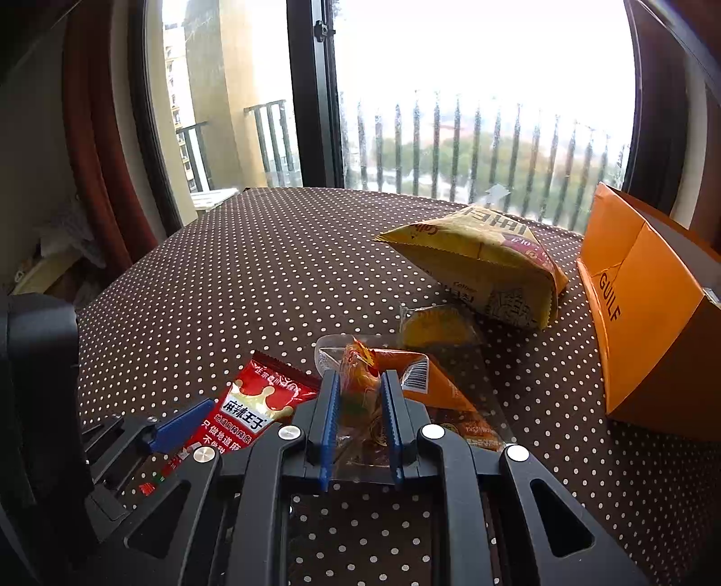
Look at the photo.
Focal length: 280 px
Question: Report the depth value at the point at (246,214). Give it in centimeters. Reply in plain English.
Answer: The distance between the lens and the point at (246,214) is 40.4 centimeters.

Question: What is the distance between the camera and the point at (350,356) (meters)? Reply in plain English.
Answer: In this image, the depth of the point at (350,356) is roughly 0.128 meters.

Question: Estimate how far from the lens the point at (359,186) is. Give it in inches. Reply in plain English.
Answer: The distance from the camera to the point at (359,186) is 25.1 inches.

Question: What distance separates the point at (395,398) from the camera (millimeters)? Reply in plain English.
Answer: The point at (395,398) lies at roughly 95 millimeters from the camera.

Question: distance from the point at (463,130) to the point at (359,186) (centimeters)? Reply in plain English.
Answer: The direct distance between the point at (463,130) and the point at (359,186) works out to 28.6 centimeters.

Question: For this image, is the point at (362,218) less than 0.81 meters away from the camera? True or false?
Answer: True

